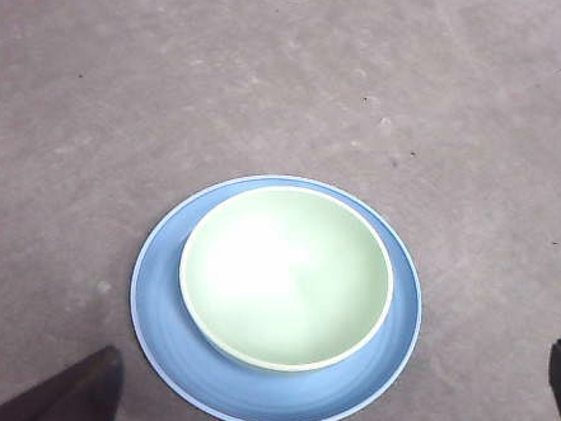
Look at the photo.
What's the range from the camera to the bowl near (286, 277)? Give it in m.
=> 0.434 m
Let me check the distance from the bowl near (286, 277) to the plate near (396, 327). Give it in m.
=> 0.089 m
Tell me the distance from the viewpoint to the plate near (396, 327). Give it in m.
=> 0.407 m
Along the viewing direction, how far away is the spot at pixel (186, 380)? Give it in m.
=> 0.372 m
